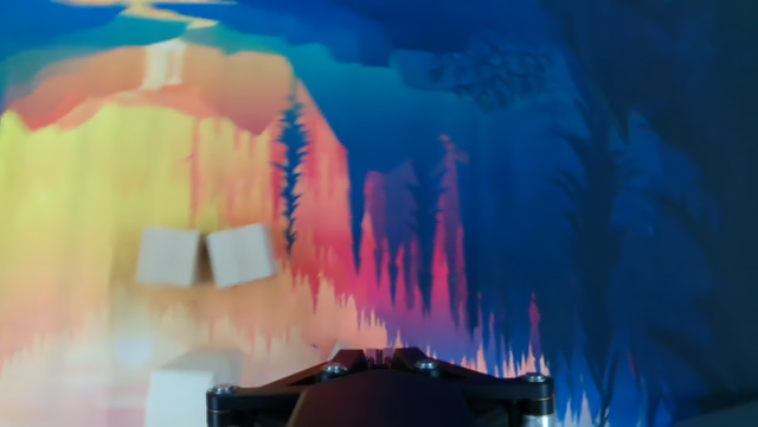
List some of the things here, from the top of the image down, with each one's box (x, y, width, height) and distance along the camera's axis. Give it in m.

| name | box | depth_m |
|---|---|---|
| white cube | [206, 224, 71, 64] | 0.299 |
| white cube | [136, 228, 65, 59] | 0.296 |
| white cube | [144, 351, 100, 76] | 0.260 |

